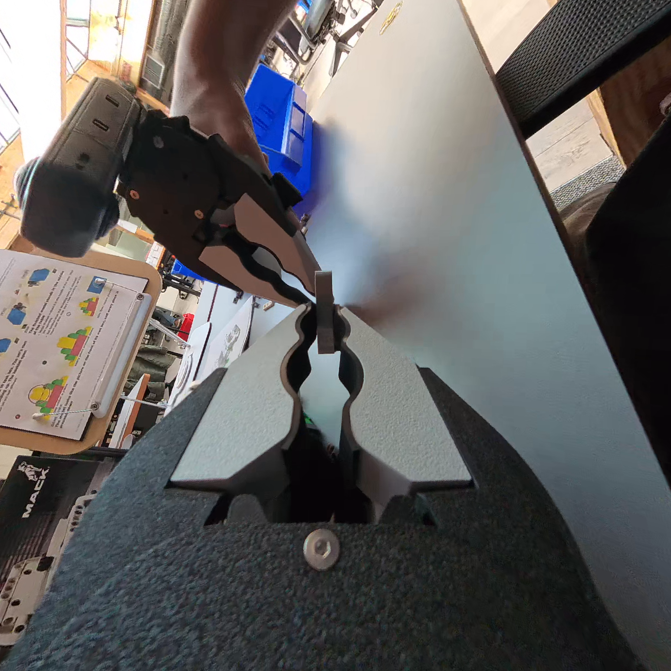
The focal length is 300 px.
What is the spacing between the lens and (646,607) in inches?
3.24

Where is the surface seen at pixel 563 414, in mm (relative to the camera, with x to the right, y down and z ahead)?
(83, 29, 111)

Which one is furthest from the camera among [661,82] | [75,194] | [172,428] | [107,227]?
[661,82]

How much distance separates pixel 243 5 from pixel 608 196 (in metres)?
0.273

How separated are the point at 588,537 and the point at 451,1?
0.398 m

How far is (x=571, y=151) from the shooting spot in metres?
0.919

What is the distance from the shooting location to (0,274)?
502 mm

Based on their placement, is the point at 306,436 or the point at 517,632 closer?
the point at 517,632

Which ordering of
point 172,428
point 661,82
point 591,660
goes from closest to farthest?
point 591,660, point 172,428, point 661,82

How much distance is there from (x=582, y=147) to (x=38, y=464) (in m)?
1.399

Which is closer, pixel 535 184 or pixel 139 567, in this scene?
pixel 139 567

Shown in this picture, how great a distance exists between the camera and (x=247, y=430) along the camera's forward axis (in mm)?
74

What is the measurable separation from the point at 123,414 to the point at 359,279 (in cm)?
199.7

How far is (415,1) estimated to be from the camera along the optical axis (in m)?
0.333

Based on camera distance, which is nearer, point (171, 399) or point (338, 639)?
point (338, 639)

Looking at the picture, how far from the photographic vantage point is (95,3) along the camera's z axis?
485.0 centimetres

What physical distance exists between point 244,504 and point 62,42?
7211mm

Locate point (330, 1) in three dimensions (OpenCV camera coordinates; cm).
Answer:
(-5.3, -250.7, 231.7)

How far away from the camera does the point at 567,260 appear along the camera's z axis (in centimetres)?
12.8

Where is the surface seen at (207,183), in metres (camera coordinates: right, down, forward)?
(-0.081, -0.094, 0.186)

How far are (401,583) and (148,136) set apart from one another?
23.2 centimetres

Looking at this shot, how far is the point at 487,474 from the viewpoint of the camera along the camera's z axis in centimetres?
6.6

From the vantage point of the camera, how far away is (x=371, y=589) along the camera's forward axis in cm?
4.5
